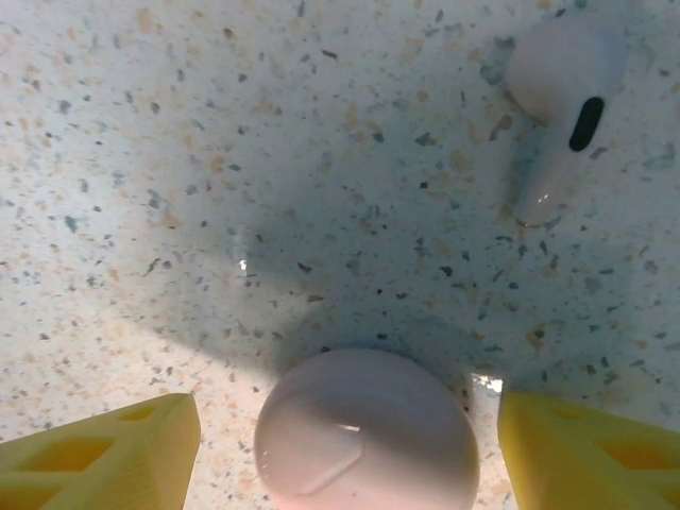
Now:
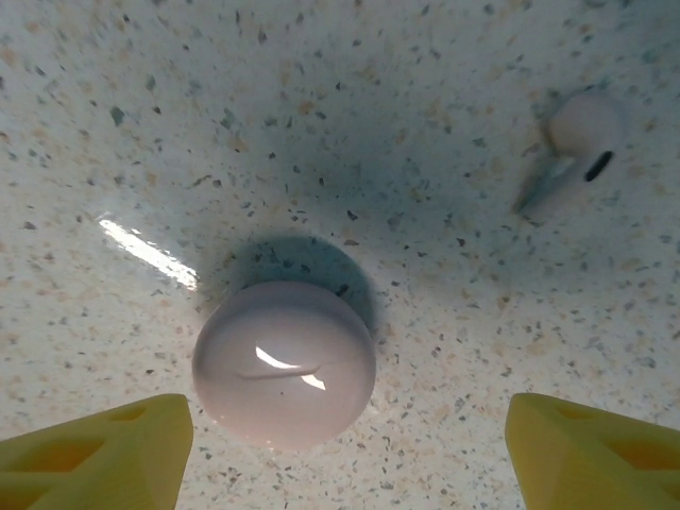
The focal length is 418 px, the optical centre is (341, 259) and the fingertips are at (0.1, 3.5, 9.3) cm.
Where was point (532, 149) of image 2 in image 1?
[503, 125]
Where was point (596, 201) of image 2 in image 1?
[635, 168]
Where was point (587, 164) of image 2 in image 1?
[569, 126]
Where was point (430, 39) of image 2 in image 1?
[319, 41]
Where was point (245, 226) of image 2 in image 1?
[206, 302]
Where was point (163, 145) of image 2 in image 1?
[112, 240]
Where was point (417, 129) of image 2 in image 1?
[341, 148]
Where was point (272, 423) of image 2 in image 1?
out of view
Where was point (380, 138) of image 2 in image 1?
[305, 172]
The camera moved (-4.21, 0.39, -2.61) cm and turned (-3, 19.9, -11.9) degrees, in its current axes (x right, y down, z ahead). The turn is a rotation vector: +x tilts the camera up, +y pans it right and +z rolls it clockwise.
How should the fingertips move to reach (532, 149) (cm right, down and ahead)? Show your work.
Match in image 1: (503, 125)
Lens distortion: small
With the camera's turn undone = (503, 125) rotated by (3, -19.9, 11.9) degrees = (377, 132)
Shift in x = 377 − 532 = -155 px
Pixels from centre = 377 − 341 = 36 px
Depth = (focal length × move right − pixels from centre × move ahead) / shift = (418 × (-4.21) − 36 × (-2.61)) / (-155) = (-1759.78 − (-93.96)) / (-155) = -1665.82 / (-155) = 10.7 cm
Right of the camera = (x − centre x) × depth / focal length = (532 − 341) × 10.7 / 418 = 4.9 cm
Down from the camera = (y − centre y) × depth / focal length = (149 − 259) × 10.7 / 418 = -2.8 cm
Offset = (right, down, depth) − fingertips = (4.9, -2.8, 10.7) − (0.1, 3.5, 9.3) = (4.8, -6.3, 1.4) cm
Would closing now pinch that exact spot? no
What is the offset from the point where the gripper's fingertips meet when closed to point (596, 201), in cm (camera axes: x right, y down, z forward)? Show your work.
Match in image 1: (635, 168)
Lens distortion: small
With the camera's turn undone = (635, 168) rotated by (3, -19.9, 11.9) degrees = (469, 201)
Shift in x = 469 − 596 = -127 px
Pixels from centre = 469 − 341 = 128 px
Depth = (focal length × move right − pixels from centre × move ahead) / shift = (418 × (-4.21) − 128 × (-2.61)) / (-127) = (-1759.78 − (-334.08)) / (-127) = -1425.7 / (-127) = 11.2 cm
Right of the camera = (x − centre x) × depth / focal length = (596 − 341) × 11.2 / 418 = 6.8 cm
Down from the camera = (y − centre y) × depth / focal length = (201 − 259) × 11.2 / 418 = -1.6 cm
Offset = (right, down, depth) − fingertips = (6.8, -1.6, 11.2) − (0.1, 3.5, 9.3) = (6.7, -5.1, 1.9) cm
Would closing now pinch that exact spot? no
